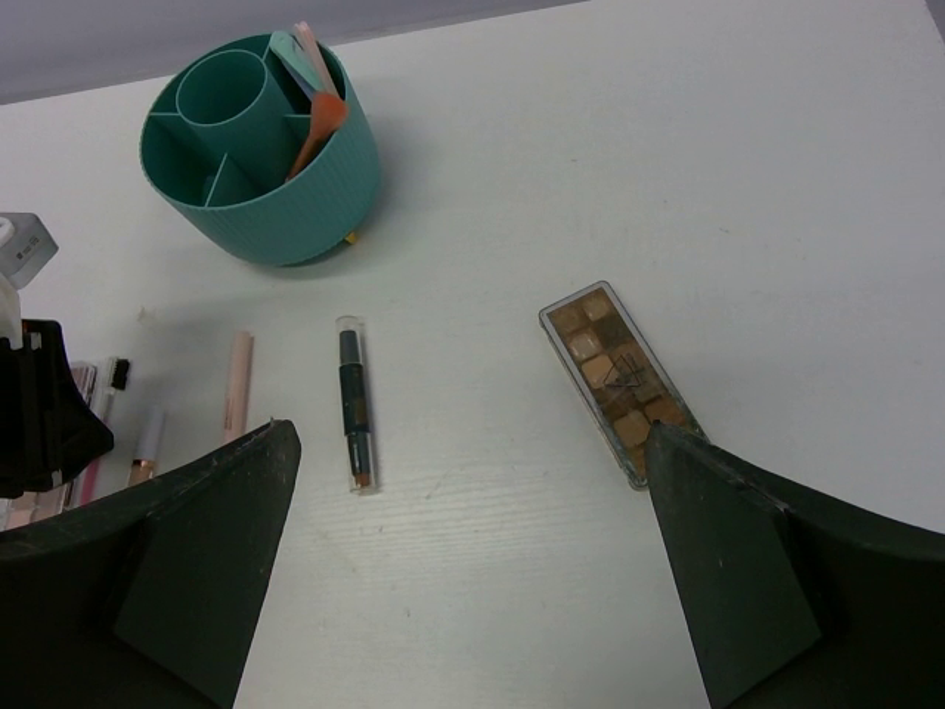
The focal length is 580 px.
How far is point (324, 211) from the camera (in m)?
0.388
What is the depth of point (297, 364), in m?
0.415
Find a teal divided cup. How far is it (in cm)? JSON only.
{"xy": [225, 132], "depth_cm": 35.4}
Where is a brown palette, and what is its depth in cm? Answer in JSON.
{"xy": [628, 392], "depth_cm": 36.0}
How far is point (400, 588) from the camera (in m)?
0.348
